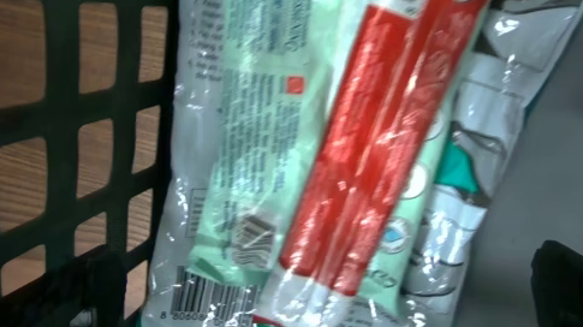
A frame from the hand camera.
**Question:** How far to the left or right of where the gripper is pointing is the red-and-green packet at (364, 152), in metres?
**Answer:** right by 0.011

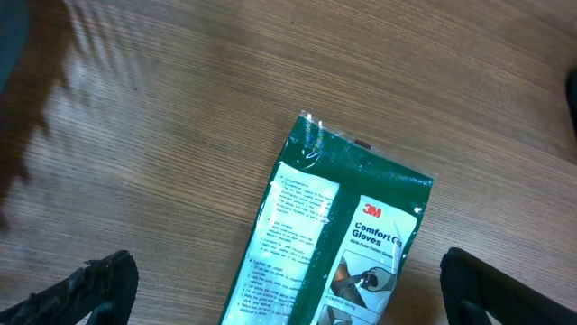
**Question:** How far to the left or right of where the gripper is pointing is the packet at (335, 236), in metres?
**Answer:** right by 0.038

